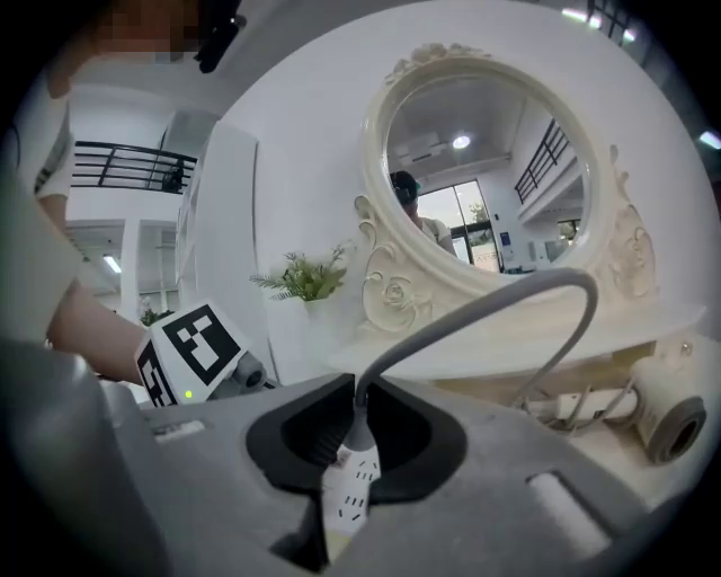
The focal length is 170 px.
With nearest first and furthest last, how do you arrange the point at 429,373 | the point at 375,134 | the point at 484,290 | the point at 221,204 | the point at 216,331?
the point at 216,331, the point at 429,373, the point at 484,290, the point at 375,134, the point at 221,204

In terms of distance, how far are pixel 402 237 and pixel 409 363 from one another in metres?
0.226

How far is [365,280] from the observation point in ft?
1.208

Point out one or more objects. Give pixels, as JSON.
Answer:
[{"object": "grey cable", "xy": [496, 301]}, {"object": "table", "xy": [608, 456]}]

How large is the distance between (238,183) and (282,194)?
0.306 meters

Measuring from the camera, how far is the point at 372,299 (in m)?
0.366

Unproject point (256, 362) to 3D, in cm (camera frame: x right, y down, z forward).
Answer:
(-9.7, 6.7, 13.3)

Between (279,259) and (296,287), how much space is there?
0.284 meters

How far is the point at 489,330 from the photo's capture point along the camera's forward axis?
25.5 cm

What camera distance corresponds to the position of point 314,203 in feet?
1.520

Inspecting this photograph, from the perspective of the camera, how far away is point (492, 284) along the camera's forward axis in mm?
245

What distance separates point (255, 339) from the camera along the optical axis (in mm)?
610

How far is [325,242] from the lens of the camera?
17.76 inches

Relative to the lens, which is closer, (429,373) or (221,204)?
(429,373)

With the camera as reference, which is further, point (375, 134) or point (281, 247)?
point (281, 247)

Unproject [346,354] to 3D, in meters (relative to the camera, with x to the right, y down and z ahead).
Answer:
(-0.032, 0.129, 0.321)

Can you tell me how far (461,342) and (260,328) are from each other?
2.329 ft

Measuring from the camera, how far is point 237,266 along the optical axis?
23.24 inches
